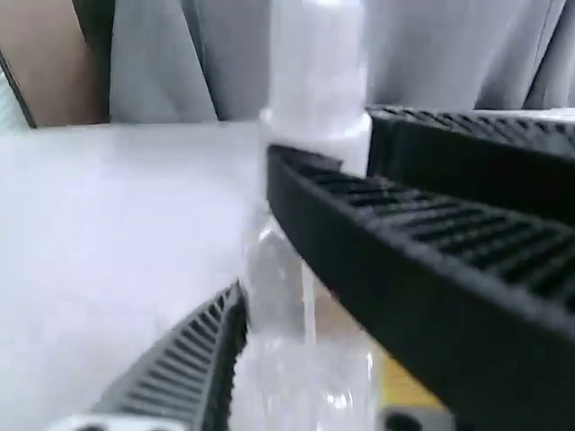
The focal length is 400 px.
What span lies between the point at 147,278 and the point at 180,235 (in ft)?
0.19

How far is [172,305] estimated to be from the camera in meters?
0.31

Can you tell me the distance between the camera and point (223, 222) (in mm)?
391

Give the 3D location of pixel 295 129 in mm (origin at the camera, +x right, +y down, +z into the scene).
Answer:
(1, -20, 91)

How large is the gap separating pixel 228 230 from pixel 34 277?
0.16m

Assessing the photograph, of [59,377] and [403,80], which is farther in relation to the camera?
[403,80]

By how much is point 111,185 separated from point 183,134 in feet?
0.42

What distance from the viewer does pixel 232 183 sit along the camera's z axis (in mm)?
449

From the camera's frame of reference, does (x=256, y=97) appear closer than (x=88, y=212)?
No

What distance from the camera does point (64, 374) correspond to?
0.864 feet

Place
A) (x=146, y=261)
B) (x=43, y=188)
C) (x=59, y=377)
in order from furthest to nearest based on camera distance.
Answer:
(x=43, y=188)
(x=146, y=261)
(x=59, y=377)

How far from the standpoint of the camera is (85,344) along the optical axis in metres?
0.28

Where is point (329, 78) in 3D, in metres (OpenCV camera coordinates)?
(0.009, -0.029, 0.086)

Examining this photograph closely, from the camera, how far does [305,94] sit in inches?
3.46

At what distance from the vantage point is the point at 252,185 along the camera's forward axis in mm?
445

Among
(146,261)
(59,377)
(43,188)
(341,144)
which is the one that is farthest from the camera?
(43,188)

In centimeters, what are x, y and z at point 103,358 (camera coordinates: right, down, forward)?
(-12.3, 9.4, 27.1)

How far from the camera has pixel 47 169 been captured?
18.96 inches

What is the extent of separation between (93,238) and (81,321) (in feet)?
0.34

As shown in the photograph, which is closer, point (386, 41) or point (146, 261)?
point (146, 261)

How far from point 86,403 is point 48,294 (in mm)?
110

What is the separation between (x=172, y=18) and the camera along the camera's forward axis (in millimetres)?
462

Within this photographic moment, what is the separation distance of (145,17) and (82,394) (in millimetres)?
404
